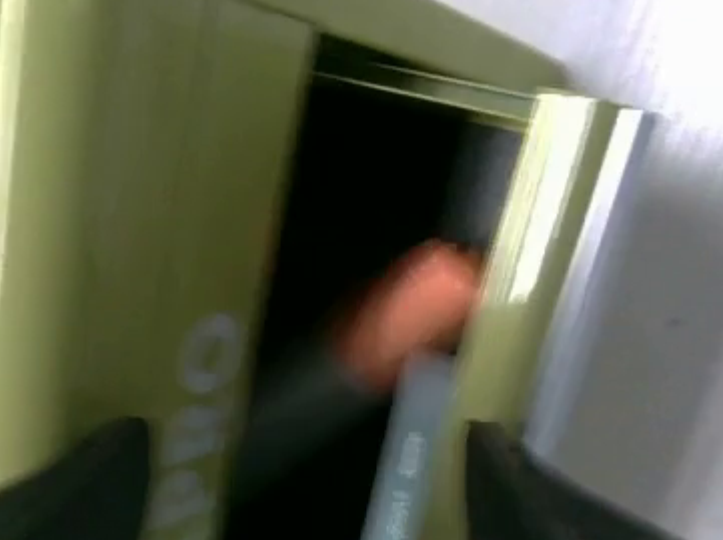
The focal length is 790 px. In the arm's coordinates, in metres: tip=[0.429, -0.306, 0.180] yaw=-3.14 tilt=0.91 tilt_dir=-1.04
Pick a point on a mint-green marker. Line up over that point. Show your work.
Mint-green marker: pixel (399, 497)
Spot straight below the gripper: (446, 388)
Gap right in the image ≈ -0.012 m
Gap up in the image ≈ -0.031 m
Image right, in the arm's axes = (cos(yaw), sin(yaw)) = (cos(-3.14), sin(-3.14)) = (-1.000, -0.002)
Image up, in the arm's axes = (-sin(yaw), cos(yaw)) = (0.002, -1.000)
Move = gap right × image right + gap up × image up = -0.012 × (-1.000, -0.002) + (-0.031) × (0.002, -1.000) = (0.012, 0.031) m
Target = tip + move = (0.429, -0.306) + (0.012, 0.031) = (0.441, -0.275) m
Length of the move = √(0.012² + 0.031²) = 0.033 m
Lined up to begin with (within 0.02 m)? 0.033 ≥ 0.02, so no
